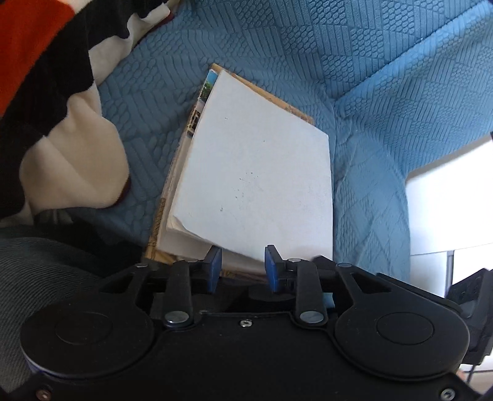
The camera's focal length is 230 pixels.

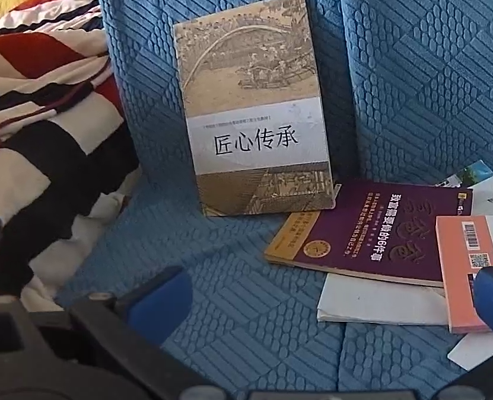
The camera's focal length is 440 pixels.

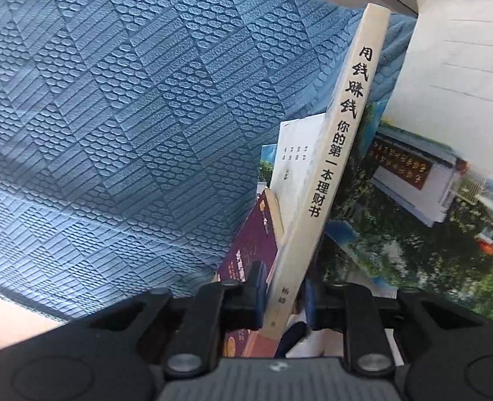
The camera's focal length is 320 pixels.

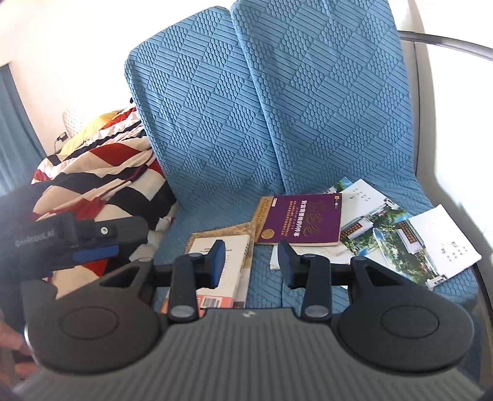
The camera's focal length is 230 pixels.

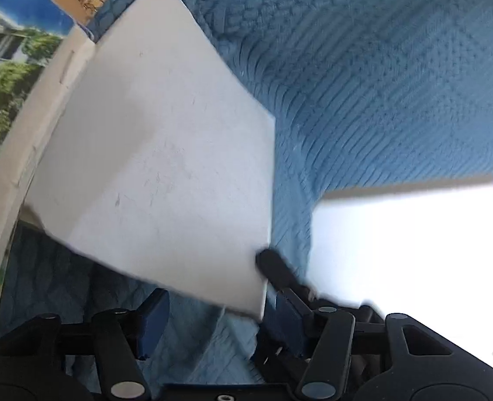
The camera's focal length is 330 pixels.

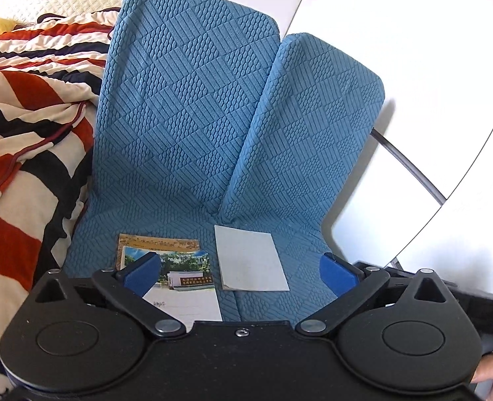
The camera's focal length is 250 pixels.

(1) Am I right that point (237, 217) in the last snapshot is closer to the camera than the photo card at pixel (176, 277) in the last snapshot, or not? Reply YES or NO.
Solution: NO.
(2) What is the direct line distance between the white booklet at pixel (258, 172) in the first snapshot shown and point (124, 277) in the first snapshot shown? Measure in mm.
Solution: 173 mm.
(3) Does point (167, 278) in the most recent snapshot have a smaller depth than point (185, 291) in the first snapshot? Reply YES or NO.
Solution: NO.
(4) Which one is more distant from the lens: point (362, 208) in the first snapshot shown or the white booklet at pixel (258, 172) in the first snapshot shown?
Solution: Point (362, 208) in the first snapshot shown.
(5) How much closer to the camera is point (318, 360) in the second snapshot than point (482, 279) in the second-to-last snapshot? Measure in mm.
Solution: 66 mm.
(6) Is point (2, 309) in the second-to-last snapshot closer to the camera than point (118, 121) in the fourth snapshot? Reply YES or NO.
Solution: YES.
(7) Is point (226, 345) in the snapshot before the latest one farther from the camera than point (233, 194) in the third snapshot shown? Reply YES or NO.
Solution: NO.
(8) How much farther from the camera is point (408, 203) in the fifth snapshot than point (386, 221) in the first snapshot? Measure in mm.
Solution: 81 mm.
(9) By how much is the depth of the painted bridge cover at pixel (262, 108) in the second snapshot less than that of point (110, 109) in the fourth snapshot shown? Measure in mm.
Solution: 969 mm.
